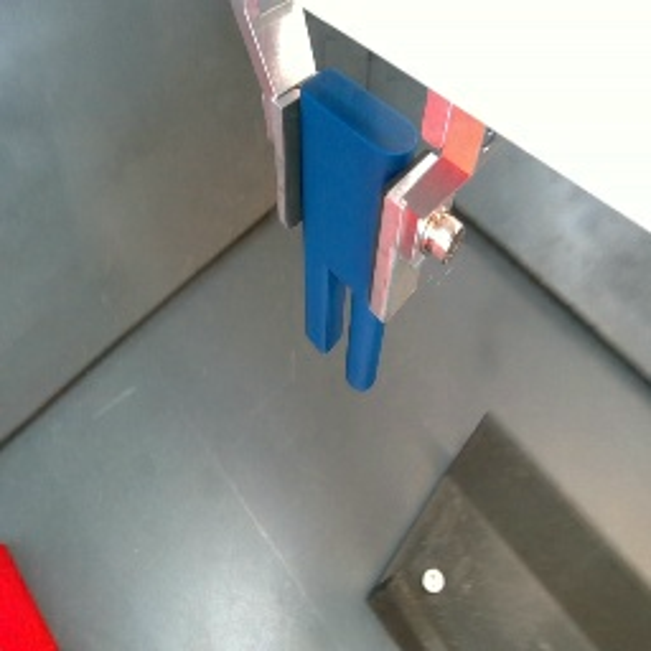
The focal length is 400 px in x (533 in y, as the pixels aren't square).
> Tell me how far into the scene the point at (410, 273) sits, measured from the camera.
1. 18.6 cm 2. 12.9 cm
2
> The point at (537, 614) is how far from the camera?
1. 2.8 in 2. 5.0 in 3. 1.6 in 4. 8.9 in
4
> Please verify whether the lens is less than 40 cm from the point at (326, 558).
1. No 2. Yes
2
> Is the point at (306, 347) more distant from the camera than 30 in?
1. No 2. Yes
1
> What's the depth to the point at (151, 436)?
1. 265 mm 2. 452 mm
1
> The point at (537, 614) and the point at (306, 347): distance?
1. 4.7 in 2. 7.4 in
2
